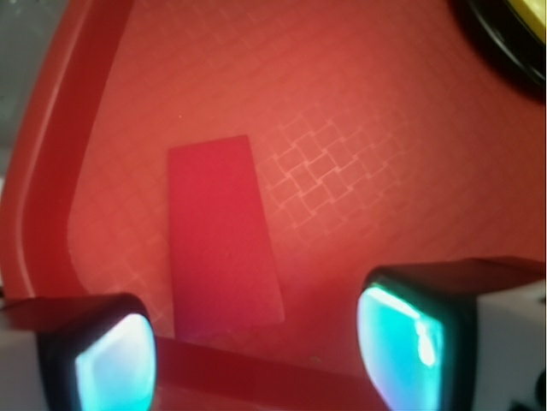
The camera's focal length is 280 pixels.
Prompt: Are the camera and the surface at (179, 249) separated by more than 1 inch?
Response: Yes

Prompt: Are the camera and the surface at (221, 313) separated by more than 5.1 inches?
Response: No

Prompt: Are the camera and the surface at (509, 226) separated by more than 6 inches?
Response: No

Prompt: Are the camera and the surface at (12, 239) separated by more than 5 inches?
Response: No

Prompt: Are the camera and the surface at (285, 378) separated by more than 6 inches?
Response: No

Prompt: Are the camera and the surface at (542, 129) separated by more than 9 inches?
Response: No

